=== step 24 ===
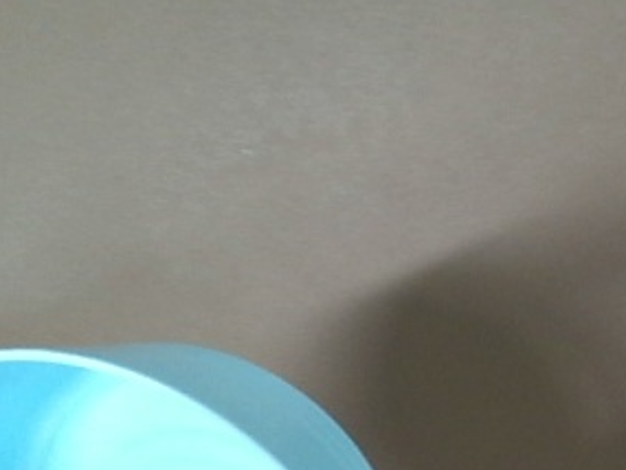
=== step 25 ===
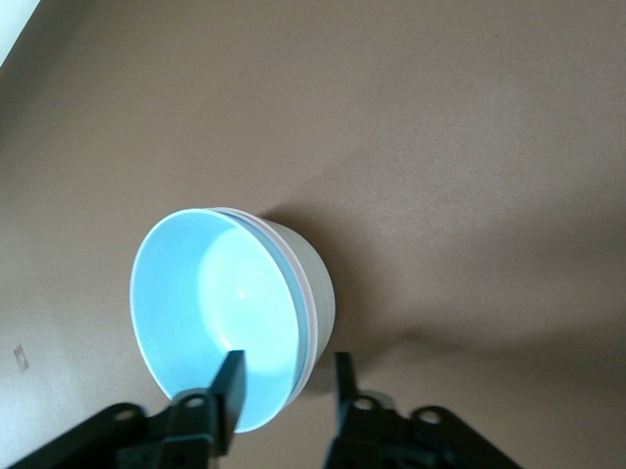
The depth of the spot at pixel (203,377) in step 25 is 25.2 cm.
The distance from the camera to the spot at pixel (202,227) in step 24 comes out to 30.2 cm.
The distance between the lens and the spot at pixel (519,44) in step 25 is 17.9 cm.
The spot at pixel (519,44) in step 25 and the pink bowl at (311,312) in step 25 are 16.5 cm apart.
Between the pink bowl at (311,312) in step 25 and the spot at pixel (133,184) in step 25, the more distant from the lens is the spot at pixel (133,184) in step 25.
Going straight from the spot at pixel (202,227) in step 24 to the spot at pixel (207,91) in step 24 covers 4.5 cm.
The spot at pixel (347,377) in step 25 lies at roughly 13.4 cm from the camera.
